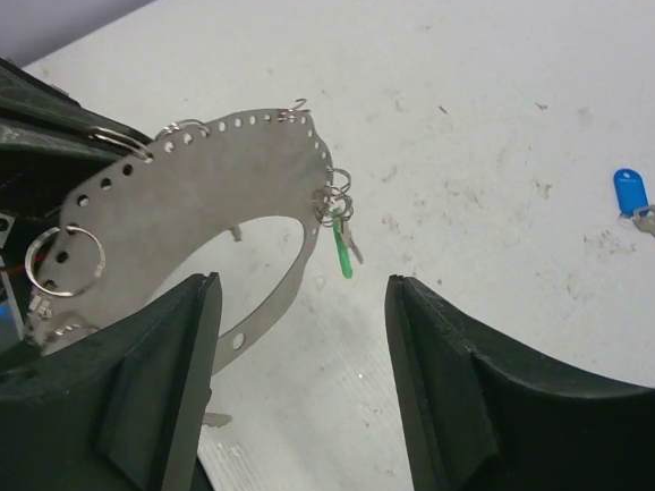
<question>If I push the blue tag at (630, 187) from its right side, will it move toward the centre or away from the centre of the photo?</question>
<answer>toward the centre</answer>
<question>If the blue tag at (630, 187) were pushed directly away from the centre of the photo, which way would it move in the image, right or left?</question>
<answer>right</answer>
